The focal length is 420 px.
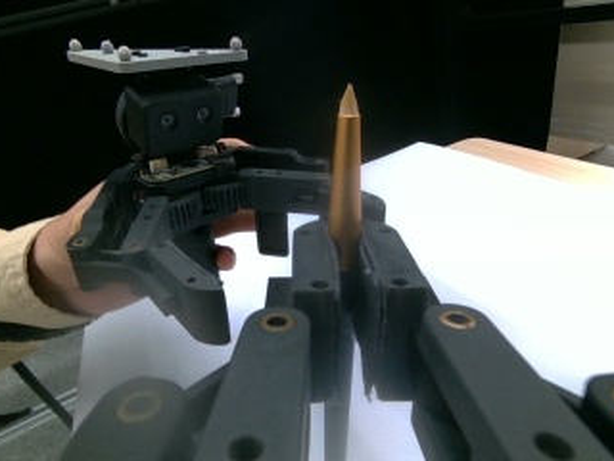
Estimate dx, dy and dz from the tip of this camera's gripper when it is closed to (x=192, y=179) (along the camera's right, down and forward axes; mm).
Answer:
(-65, -32, 96)

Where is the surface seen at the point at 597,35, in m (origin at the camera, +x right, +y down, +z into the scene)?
(0.929, -0.623, 1.328)

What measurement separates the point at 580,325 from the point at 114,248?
283mm

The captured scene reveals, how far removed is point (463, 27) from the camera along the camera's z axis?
4.362 feet

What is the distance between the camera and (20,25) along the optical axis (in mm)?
922

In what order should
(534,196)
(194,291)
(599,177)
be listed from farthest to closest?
(599,177) → (534,196) → (194,291)

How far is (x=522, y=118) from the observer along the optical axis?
126.8cm

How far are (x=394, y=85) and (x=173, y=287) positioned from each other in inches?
52.43

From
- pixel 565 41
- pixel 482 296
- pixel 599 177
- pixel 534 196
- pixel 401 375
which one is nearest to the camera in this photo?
pixel 401 375

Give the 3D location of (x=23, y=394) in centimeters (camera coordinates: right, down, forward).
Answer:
(-95.2, 55.2, 138.7)

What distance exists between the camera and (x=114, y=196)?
0.636 ft

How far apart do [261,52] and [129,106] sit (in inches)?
40.62

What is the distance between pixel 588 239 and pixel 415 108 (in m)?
1.143

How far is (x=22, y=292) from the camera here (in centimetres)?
24.8

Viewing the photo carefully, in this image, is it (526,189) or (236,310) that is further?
(526,189)

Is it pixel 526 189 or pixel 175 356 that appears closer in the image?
pixel 175 356

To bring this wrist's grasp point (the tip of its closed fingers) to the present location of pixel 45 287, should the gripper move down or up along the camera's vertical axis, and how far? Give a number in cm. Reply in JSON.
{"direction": "down", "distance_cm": 2.9}

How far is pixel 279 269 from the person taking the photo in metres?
0.415

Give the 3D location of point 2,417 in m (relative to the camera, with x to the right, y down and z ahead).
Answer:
(-0.943, 0.580, 1.277)

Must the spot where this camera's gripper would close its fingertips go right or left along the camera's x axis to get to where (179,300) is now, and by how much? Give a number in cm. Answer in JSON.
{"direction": "left", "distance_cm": 5.1}

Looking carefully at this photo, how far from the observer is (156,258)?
0.490 feet

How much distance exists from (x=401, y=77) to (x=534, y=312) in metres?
1.190

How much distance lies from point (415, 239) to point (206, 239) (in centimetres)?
24.3

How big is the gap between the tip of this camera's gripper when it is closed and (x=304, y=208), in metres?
0.101

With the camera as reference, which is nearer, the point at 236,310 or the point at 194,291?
the point at 194,291

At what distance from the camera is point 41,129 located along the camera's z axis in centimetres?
99.8

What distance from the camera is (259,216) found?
0.222 m
